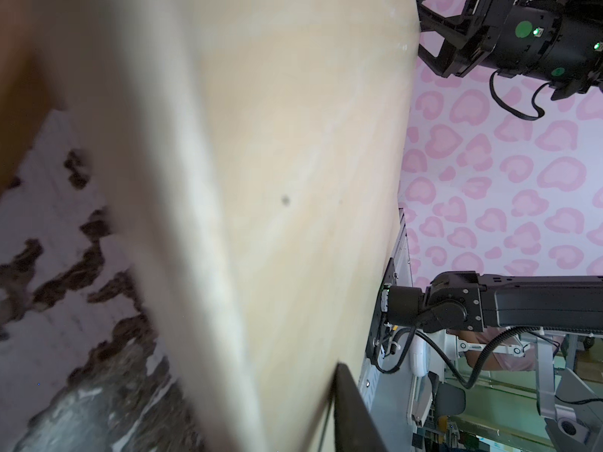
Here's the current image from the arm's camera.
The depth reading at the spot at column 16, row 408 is 80 mm.
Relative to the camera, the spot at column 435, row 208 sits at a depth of 665 mm.
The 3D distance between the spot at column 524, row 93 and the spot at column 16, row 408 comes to 749 mm.
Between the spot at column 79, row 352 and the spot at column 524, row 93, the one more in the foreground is the spot at column 79, row 352.
